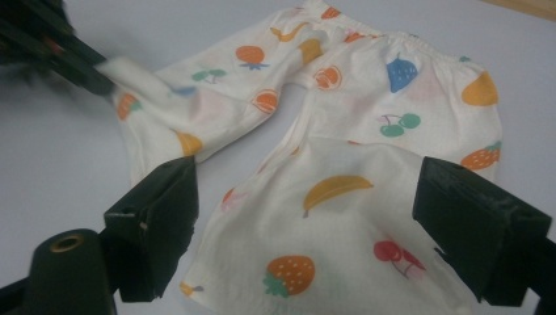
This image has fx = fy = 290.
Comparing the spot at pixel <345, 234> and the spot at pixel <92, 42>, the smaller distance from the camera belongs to the spot at pixel <345, 234>.
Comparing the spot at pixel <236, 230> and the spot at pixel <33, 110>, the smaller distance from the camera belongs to the spot at pixel <236, 230>.
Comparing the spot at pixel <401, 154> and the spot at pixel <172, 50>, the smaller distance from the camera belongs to the spot at pixel <401, 154>.
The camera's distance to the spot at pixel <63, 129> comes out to 24cm.
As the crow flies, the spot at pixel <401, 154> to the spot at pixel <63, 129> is 27cm.
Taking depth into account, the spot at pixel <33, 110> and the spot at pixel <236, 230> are 23cm apart.
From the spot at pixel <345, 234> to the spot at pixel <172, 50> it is 25cm.
